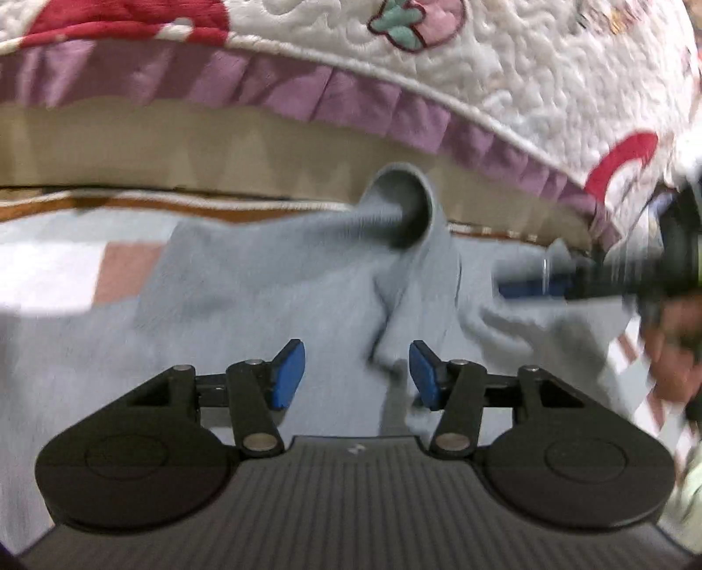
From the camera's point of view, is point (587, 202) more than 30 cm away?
Yes
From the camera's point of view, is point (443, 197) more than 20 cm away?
Yes
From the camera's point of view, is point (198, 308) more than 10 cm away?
Yes
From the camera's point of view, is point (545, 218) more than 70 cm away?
No
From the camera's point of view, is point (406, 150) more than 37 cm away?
No
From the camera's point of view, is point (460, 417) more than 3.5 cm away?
Yes
